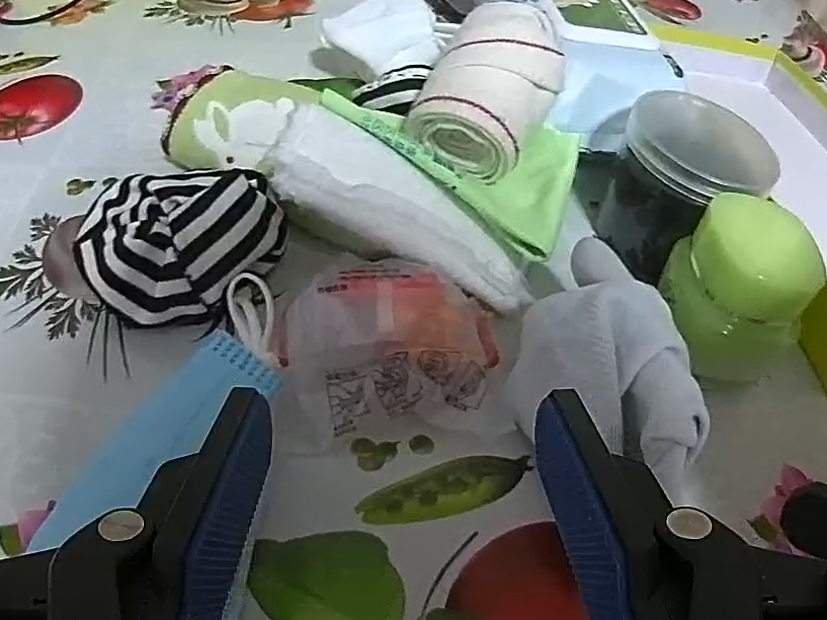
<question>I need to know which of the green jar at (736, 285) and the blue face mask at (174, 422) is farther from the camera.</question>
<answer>the green jar</answer>
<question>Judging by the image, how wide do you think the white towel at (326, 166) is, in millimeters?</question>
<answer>31 millimeters</answer>
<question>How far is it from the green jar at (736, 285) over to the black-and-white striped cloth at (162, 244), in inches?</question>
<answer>7.5 inches</answer>
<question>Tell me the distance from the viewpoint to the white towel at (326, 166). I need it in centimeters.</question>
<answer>20.2 centimeters</answer>
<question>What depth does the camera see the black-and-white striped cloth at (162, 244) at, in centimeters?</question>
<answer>19.7 centimeters</answer>
